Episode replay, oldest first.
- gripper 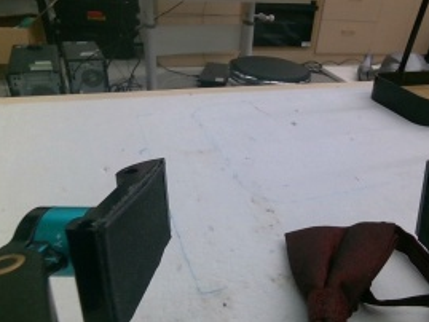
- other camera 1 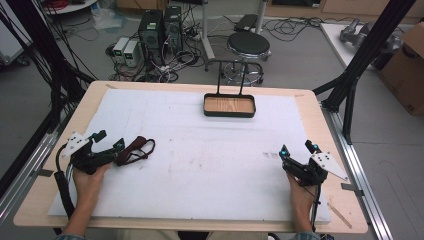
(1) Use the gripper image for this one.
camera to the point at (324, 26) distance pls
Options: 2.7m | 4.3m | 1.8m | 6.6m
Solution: 2.7m
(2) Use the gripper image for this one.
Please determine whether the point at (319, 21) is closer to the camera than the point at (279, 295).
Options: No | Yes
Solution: No
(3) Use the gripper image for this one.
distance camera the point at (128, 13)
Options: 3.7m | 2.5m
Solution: 2.5m
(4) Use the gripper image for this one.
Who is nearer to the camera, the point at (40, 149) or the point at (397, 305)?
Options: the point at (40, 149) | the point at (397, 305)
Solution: the point at (397, 305)
